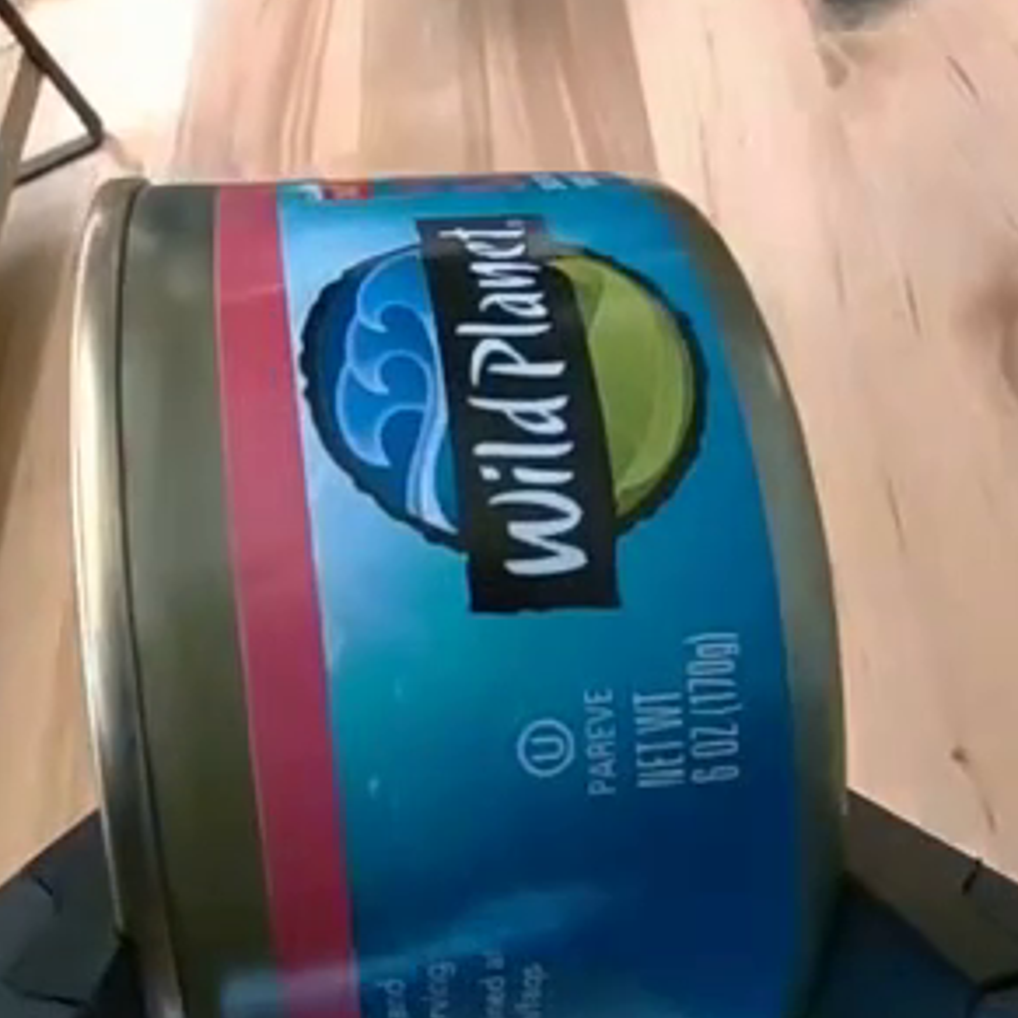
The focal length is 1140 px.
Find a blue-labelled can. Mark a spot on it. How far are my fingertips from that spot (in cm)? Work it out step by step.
Where the fingertips would meet: pixel (473, 786), depth ≈ 11.0 cm
Blue-labelled can: pixel (467, 648), depth ≈ 6.8 cm
Forward = object depth - fingertip depth = 6.8 - 11.0 = -4.2 cm
Right of the fingertips ≈ -0.4 cm
Down from the fingertips ≈ -1.5 cm
Distance = √(forward² + right² + down²) = √((-4.2)² + (-0.4)² + (-1.5)²) = 4.5 cm
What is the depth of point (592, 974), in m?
0.07
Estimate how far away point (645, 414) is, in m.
0.07
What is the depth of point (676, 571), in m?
0.07
